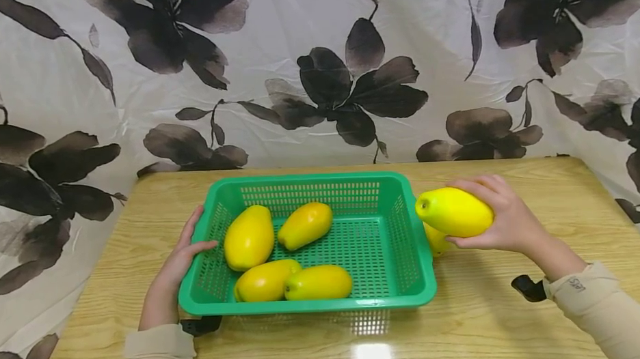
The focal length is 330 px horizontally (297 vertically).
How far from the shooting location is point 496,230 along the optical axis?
1.309 feet

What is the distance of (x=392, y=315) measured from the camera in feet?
1.689

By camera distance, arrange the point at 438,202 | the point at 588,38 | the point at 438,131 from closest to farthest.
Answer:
the point at 438,202
the point at 588,38
the point at 438,131

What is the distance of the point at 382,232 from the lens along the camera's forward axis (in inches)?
23.85

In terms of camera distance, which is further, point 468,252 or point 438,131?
point 438,131

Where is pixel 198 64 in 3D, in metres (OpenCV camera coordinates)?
(-0.203, -0.213, 0.581)

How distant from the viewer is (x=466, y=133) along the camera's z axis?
690 mm

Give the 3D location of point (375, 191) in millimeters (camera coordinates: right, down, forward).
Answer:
(106, 26, 631)

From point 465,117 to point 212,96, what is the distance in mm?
484

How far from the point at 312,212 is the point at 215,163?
30.1 centimetres

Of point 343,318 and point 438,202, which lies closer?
point 438,202

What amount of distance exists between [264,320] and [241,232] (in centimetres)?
16.0

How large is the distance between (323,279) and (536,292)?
11.06 inches

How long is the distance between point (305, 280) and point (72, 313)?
39.4 cm

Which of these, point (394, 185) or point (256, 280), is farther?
point (394, 185)

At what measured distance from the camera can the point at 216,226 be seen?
55.2 centimetres

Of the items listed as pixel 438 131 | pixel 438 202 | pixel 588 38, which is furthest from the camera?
pixel 438 131

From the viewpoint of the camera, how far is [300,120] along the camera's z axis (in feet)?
2.168

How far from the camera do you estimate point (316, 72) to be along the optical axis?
0.584 metres

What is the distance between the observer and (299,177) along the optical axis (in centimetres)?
60.8

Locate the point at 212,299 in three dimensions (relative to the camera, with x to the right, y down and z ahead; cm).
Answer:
(-15.9, 19.9, 48.6)

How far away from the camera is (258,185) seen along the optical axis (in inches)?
24.30

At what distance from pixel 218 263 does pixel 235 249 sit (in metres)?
0.040
